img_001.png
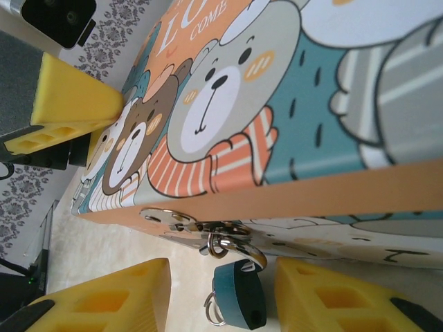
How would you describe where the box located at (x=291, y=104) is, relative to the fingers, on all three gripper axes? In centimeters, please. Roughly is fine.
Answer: Right: 1 cm, then up: 6 cm, then back: 3 cm.
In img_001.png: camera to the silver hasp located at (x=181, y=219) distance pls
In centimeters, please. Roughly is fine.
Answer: 8 cm.
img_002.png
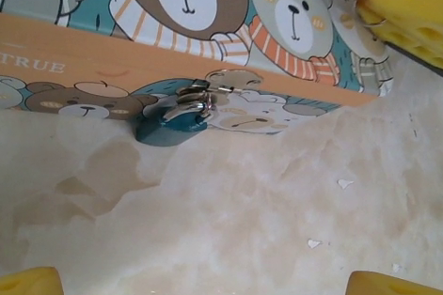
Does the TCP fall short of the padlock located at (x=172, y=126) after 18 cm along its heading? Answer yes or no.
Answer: No.
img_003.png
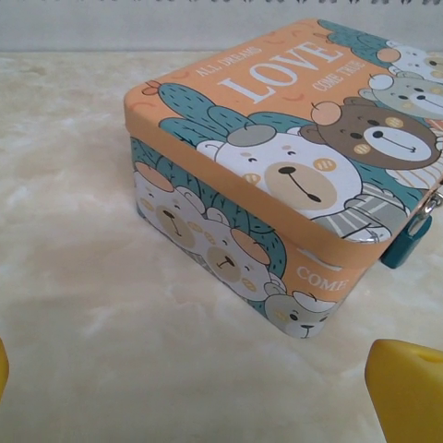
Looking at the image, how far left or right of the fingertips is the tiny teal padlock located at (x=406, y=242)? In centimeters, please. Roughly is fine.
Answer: Right: 11 cm.
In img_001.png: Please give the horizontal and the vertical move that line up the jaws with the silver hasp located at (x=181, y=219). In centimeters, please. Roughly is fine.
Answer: Left: 1 cm, then up: 3 cm.
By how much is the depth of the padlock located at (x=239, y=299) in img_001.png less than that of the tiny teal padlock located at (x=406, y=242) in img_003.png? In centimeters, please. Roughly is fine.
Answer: 8 cm.
